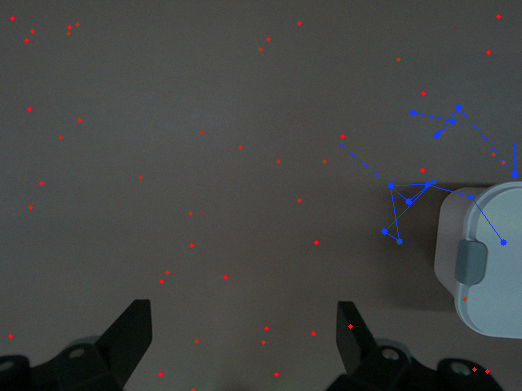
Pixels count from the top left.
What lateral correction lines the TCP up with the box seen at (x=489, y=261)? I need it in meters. 0.339 m to the right to line up with the box seen at (x=489, y=261).
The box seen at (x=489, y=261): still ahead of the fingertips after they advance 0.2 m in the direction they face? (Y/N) Y
